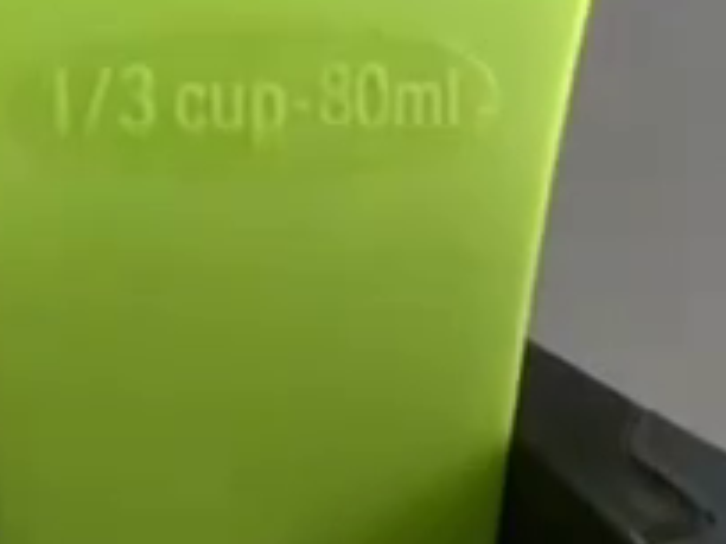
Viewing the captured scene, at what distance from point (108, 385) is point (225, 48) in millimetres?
21

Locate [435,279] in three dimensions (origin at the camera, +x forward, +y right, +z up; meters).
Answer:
(0.071, 0.004, 0.000)

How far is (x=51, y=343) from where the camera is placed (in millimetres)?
67

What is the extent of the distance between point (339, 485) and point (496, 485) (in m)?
0.012

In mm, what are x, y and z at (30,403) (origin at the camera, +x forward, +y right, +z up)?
(69, -20, -8)

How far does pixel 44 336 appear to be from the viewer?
0.067m

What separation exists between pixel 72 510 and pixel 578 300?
0.096m

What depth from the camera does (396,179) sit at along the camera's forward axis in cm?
6.8

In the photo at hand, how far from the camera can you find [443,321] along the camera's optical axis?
0.235ft

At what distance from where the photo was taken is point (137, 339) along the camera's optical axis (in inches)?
2.69

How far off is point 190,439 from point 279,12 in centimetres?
2.6

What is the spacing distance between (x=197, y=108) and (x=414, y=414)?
23mm

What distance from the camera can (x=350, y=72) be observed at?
6.5 centimetres

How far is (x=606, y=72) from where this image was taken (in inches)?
6.06

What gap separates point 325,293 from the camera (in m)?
0.069

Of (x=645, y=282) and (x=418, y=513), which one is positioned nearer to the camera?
(x=418, y=513)

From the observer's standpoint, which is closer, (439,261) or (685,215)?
(439,261)

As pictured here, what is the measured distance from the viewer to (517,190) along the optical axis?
0.230ft

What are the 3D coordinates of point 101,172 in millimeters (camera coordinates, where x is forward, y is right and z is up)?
(64, -15, 6)

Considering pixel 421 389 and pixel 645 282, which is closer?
pixel 421 389

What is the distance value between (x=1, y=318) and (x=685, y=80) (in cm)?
11.2
